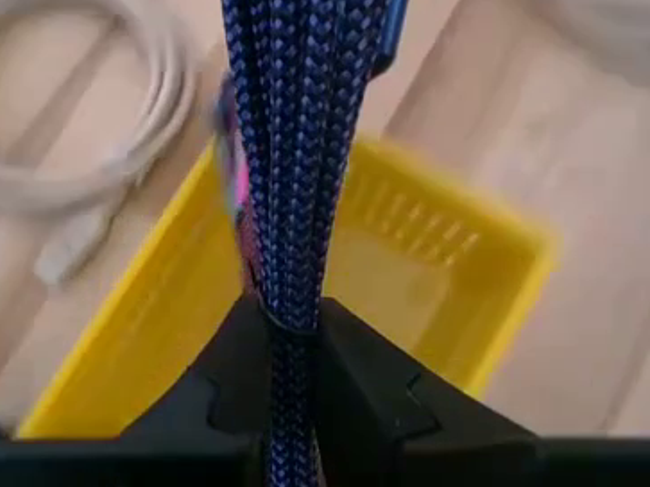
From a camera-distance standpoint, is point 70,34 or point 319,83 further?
point 70,34

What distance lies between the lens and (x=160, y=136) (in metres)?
0.261

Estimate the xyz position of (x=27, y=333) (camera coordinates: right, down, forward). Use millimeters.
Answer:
(-136, 42, 249)

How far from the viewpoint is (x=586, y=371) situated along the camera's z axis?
0.848 feet

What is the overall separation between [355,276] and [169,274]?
3.23 inches

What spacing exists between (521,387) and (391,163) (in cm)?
11.9

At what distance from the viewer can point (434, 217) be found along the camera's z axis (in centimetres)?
21.7

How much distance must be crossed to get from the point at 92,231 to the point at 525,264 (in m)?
0.180

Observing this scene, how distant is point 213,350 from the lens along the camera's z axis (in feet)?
0.270

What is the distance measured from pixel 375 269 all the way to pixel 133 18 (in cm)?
16.5

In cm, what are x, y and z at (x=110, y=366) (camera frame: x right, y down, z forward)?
(-7.5, 4.3, 19.6)

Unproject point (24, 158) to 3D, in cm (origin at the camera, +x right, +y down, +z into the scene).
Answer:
(-14.7, -4.2, 26.4)

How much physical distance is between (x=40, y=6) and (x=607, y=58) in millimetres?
279

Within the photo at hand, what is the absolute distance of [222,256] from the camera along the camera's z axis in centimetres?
24.8

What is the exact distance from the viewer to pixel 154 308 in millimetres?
214

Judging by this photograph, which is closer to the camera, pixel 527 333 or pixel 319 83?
pixel 319 83

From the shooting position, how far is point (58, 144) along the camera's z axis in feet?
0.875

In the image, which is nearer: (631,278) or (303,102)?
(303,102)

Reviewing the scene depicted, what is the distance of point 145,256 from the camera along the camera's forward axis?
0.617 ft

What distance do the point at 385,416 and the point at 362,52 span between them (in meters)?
0.047

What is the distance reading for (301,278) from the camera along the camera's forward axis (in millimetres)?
89

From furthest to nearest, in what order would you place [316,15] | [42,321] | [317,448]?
[42,321]
[317,448]
[316,15]

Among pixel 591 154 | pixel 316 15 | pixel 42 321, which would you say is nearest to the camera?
pixel 316 15
